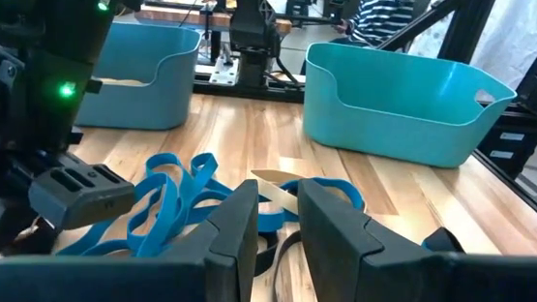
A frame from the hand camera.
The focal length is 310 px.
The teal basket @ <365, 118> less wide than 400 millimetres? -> yes
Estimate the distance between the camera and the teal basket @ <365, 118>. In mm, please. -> roughly 430 millimetres
